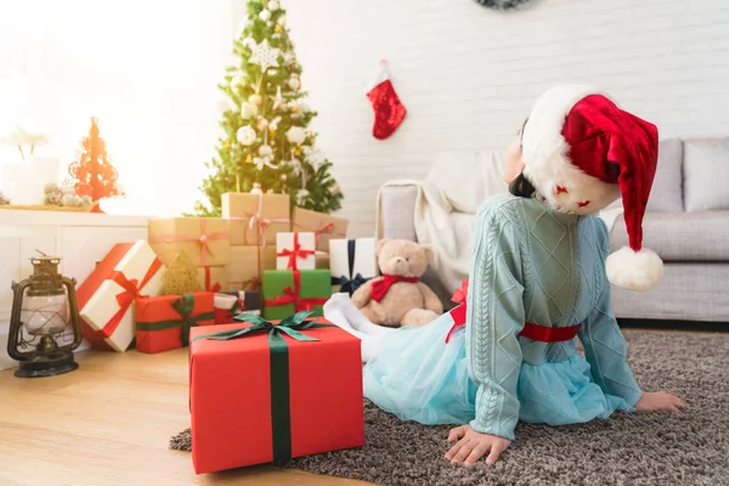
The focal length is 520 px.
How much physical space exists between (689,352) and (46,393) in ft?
6.49

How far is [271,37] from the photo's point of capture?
9.48 ft

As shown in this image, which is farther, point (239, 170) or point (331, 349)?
point (239, 170)

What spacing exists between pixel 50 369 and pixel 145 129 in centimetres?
173

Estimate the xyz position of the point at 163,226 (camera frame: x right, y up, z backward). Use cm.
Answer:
(-84, 7, -217)

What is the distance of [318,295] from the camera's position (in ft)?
7.48

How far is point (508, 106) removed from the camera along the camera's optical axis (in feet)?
11.0

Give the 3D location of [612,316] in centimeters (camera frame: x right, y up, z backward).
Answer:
(55, -16, -114)

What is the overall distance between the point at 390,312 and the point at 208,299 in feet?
2.44

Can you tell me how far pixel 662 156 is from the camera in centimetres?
280

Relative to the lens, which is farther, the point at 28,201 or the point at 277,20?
the point at 277,20

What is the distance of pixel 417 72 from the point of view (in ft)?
11.5

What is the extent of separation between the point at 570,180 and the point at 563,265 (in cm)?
23

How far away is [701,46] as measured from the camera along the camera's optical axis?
9.79 feet

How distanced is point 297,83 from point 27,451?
2383 mm

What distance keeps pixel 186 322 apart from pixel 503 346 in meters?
1.38

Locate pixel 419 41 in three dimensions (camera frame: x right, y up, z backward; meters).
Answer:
(0.37, 1.36, -3.50)

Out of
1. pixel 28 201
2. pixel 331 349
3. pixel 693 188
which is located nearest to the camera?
pixel 331 349

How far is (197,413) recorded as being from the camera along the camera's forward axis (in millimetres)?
850

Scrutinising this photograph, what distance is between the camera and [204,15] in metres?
3.55

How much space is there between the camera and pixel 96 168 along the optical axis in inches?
91.4

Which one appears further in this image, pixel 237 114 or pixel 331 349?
pixel 237 114

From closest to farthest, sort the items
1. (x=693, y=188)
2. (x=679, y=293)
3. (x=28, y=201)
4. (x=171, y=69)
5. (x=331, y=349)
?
(x=331, y=349) → (x=28, y=201) → (x=679, y=293) → (x=693, y=188) → (x=171, y=69)
